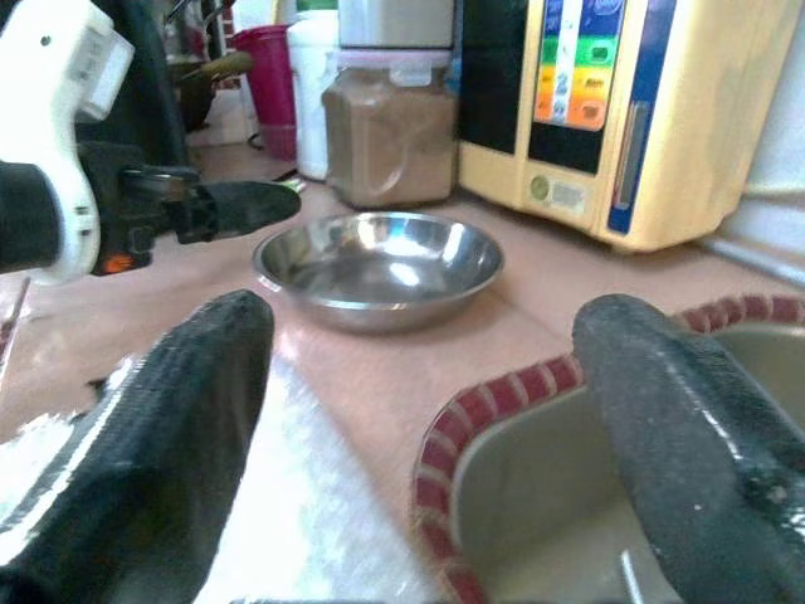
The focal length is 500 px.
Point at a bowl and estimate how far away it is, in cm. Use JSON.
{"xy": [376, 262], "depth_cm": 37.2}
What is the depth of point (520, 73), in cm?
39.9
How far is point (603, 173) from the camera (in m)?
0.36
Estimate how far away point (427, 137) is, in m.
0.46
